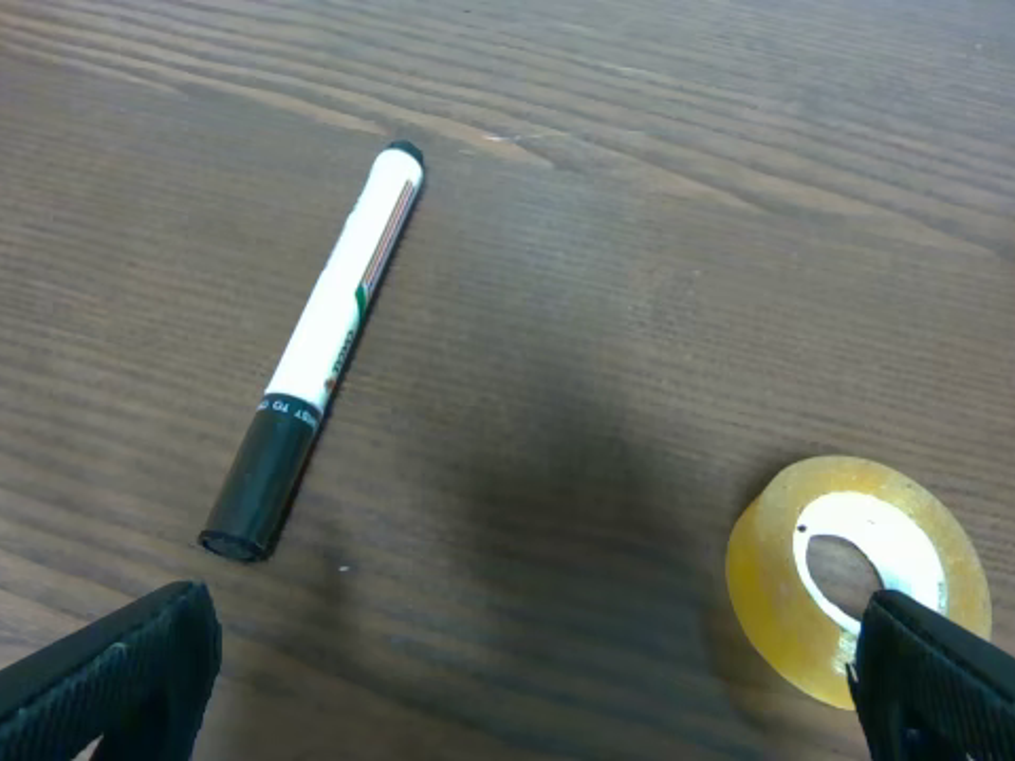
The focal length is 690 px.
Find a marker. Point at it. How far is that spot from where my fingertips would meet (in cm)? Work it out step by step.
Where the fingertips would meet: pixel (523, 624), depth ≈ 9.5 cm
Marker: pixel (246, 518), depth ≈ 15.6 cm
Ahead = object depth − fingertip depth = 15.6 − 9.5 = 6.1 cm
Right of the fingertips ≈ -6.4 cm
Down from the fingertips ≈ -0.2 cm
Straight-line distance = √(ahead² + right² + down²) = √(6.1² + (-6.4)² + (-0.2)²) = 8.8 cm
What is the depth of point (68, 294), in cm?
19.6
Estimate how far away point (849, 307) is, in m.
0.22
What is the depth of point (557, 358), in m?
0.20
